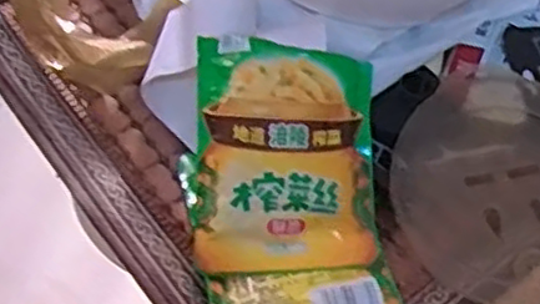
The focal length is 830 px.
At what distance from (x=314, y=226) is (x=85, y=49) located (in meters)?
0.186

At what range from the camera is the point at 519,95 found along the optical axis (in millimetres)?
534

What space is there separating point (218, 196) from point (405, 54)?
0.162 metres

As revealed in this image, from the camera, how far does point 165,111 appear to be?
0.521 meters

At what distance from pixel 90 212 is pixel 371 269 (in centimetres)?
17.2

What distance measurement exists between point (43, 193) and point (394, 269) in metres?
0.716

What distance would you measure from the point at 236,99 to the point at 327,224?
0.090 meters

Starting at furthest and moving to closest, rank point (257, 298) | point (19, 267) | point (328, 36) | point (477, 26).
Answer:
point (19, 267), point (477, 26), point (328, 36), point (257, 298)

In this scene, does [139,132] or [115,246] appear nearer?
[115,246]

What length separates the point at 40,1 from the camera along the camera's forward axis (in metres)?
0.576

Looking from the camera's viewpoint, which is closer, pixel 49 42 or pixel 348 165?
pixel 348 165

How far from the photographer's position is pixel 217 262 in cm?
46.5

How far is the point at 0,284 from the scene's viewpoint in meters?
1.057

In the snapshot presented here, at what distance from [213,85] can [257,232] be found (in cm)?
9.0

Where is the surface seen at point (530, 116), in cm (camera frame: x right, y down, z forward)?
(16.7, -2.3, 53.0)

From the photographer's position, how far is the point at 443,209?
498mm

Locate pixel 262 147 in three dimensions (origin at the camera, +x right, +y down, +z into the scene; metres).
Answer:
(-0.004, -0.002, 0.476)

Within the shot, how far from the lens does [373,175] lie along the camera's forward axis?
0.493m

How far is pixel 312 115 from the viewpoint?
0.490m

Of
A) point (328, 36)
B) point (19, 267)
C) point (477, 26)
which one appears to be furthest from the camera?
point (19, 267)

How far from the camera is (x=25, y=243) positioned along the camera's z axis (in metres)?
1.058

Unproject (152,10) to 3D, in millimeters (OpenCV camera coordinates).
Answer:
(-77, -93, 555)

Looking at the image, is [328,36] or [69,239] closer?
[328,36]
